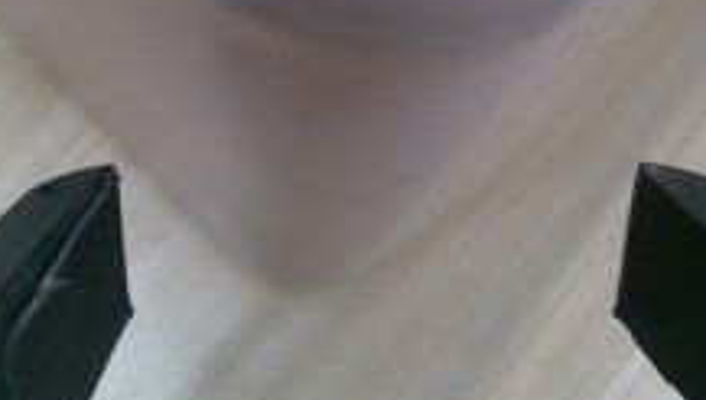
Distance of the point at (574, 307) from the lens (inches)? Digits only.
7.2
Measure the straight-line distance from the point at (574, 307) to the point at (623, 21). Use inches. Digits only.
3.5
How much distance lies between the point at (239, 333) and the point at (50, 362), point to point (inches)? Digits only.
3.9
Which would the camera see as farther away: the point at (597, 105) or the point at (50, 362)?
point at (597, 105)
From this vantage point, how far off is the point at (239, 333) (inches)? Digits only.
6.7
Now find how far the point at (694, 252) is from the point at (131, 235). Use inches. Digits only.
5.1
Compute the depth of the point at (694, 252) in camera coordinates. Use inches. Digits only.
3.4
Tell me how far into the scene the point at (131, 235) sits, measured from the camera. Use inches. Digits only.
6.8
